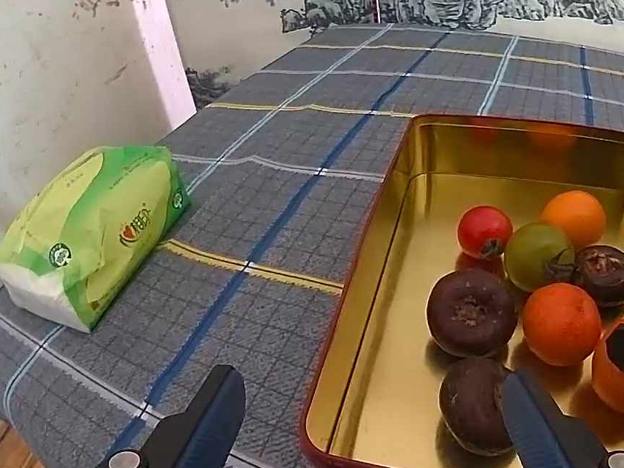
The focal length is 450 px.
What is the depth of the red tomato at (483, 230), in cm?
24.9
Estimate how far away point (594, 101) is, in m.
0.415
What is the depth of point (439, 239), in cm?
27.1
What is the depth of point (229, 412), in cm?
9.5
